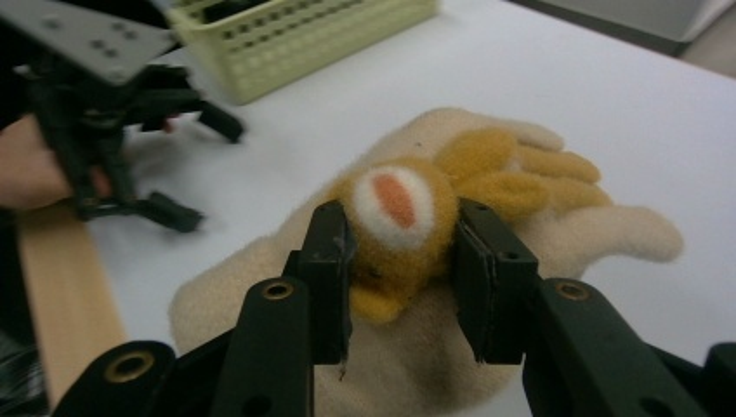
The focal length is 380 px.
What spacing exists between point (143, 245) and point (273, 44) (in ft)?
0.68

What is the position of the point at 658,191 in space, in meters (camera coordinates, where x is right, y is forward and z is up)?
(0.207, 0.266, 0.011)

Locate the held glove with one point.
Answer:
(400, 216)

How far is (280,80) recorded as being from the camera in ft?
1.23

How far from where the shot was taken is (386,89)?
36.5 cm

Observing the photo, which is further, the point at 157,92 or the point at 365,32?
the point at 365,32

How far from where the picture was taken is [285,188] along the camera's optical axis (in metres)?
0.30

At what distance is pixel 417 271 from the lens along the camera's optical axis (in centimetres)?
9.0

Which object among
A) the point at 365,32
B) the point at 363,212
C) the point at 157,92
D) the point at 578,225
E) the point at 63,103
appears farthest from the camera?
the point at 365,32

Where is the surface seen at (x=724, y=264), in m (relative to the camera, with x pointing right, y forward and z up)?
(0.217, 0.228, -0.035)

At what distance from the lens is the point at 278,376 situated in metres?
0.05

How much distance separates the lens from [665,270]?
22.9 centimetres

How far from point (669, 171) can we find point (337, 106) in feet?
0.89

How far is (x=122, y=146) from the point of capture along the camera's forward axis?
254mm

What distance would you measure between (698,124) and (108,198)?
44.8cm

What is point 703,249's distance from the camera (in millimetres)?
236

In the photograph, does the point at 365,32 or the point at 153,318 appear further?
the point at 365,32

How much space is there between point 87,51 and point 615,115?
0.39 metres
